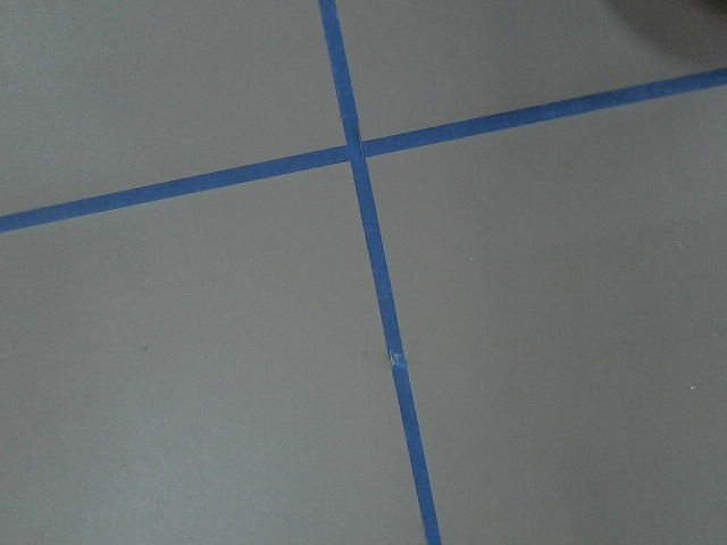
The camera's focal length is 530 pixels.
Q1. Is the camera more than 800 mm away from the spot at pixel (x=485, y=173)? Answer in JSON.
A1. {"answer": false}

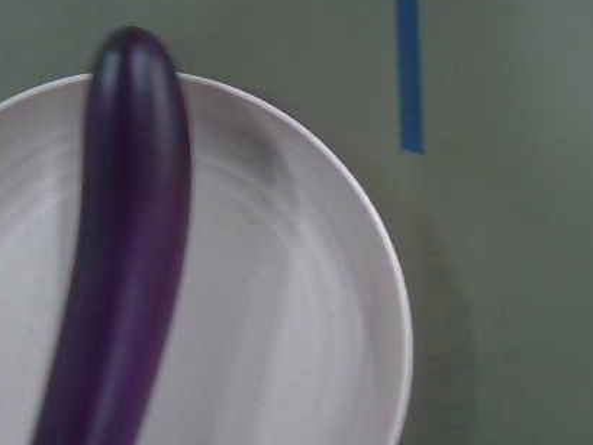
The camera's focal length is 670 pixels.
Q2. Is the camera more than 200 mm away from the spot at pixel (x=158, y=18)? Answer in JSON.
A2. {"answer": true}

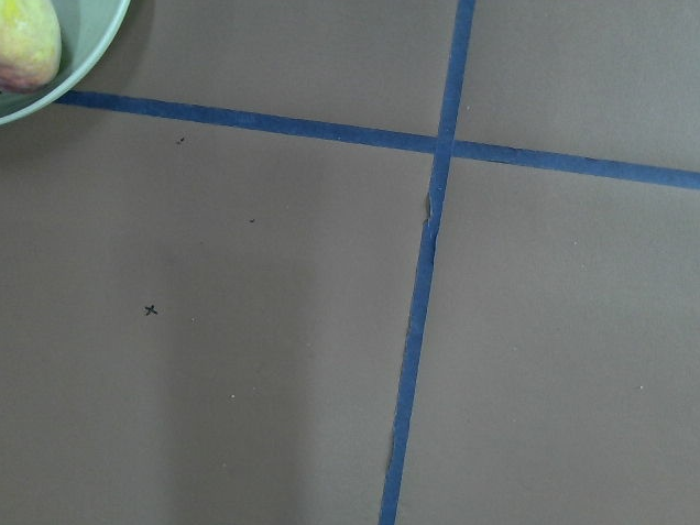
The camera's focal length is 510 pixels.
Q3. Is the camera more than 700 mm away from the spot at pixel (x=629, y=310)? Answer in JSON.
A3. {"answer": false}

